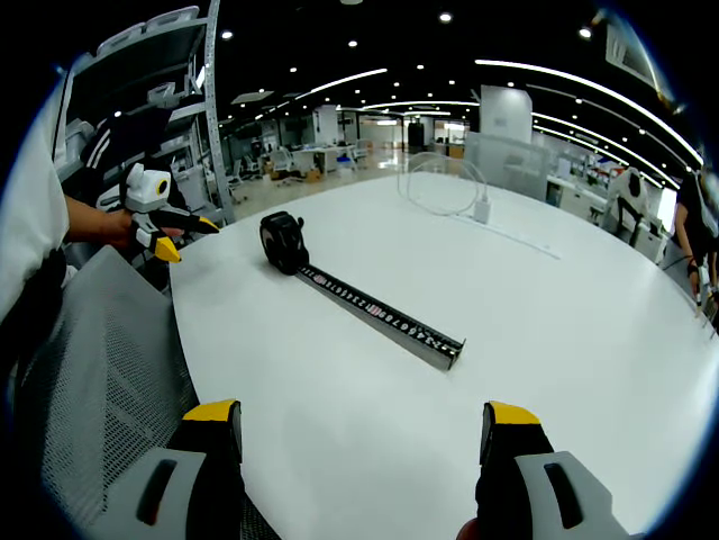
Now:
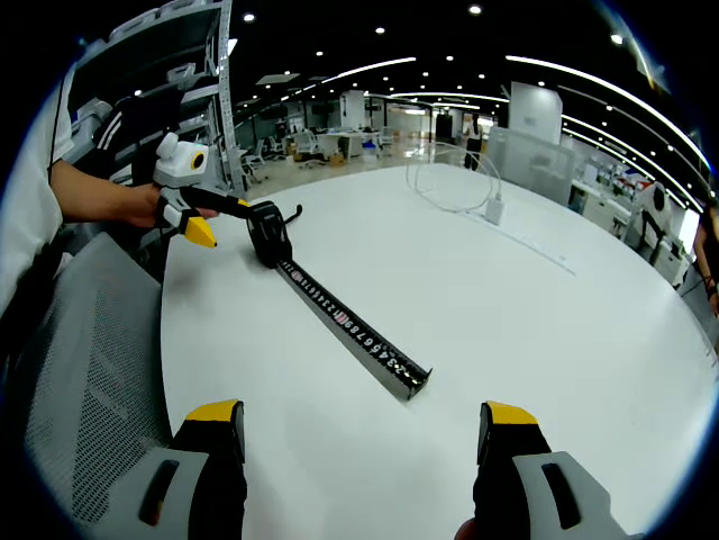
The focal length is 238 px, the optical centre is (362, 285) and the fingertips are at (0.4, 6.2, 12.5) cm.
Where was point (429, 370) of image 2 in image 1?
[463, 342]
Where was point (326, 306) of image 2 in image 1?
[356, 302]
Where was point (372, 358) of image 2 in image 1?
[411, 339]
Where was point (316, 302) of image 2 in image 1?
[345, 299]
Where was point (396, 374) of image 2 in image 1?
[435, 348]
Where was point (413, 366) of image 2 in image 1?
[448, 340]
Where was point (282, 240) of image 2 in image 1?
[298, 248]
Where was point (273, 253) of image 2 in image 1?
[292, 260]
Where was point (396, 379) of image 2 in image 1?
[435, 353]
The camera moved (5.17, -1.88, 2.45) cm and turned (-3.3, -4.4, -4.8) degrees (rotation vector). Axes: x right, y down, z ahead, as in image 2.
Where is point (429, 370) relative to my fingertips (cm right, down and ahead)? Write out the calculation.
Match in image 1: (463, 342)
Lens distortion: too large to triangulate
Depth by eye ~ 17.6 cm
Right of the camera ~ 5.3 cm
Down from the camera ~ 6.7 cm
From the fingertips = (right, down, depth) - fingertips = (5.3, 6.7, 17.6) - (0.4, 6.2, 12.5) = (4.9, 0.5, 5.1) cm
Is that point where the fingertips would close? no
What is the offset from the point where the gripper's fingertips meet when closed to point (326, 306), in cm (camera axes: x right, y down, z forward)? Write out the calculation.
Match in image 1: (356, 302)
Lens distortion: small
Without the rotation = (356, 302) rotated by (3.3, 4.4, 4.8) degrees = (373, 288)
Shift in x = 373 - 326 = 47 px
Pixels from centre = 373 - 362 = 11 px
Depth = (focal length * move right - pixels from centre * move ahead) / shift = (238 * 5.17 - 11 * 2.45) / 47 = (1230.46 - 26.95) / 47 = 1203.51 / 47 = 25.6 cm
Right of the camera ~ -4.0 cm
Down from the camera ~ 2.2 cm
From the fingertips = (right, down, depth) - fingertips = (-4.0, 2.2, 25.6) - (0.4, 6.2, 12.5) = (-4.4, -4.0, 13.1) cm
Is that point where the fingertips would close? no
